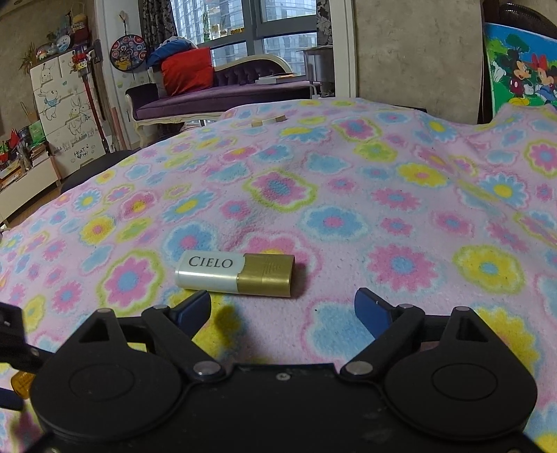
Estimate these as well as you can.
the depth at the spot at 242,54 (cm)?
170.9
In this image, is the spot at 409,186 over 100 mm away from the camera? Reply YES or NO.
YES
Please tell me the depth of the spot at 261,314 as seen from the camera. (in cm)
15.3
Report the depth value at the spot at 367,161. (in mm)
286
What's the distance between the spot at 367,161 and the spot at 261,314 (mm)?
217
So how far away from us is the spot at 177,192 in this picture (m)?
0.309
